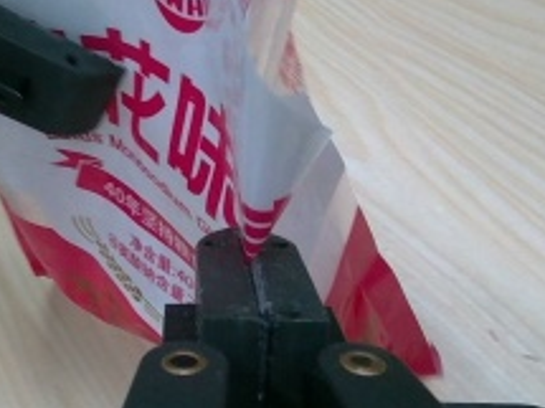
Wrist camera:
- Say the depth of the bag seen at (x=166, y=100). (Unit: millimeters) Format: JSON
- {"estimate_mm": 124}
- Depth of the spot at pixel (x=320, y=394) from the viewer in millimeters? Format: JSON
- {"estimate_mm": 73}
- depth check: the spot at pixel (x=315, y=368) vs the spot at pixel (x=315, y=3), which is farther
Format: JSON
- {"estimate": "spot at pixel (x=315, y=3)"}
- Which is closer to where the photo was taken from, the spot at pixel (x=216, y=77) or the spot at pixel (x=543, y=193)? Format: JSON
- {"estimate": "spot at pixel (x=216, y=77)"}
